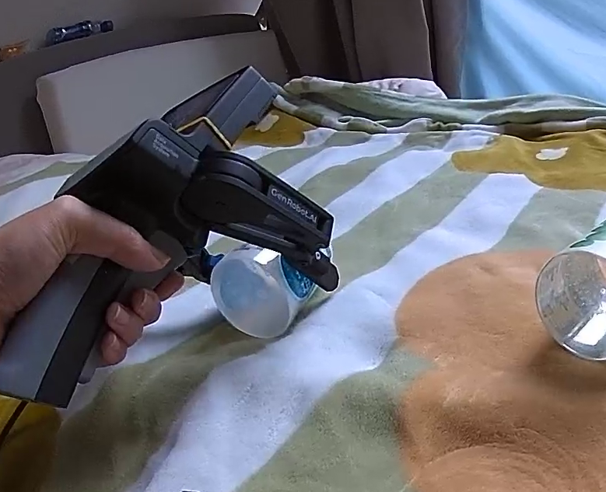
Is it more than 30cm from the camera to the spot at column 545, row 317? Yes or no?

No

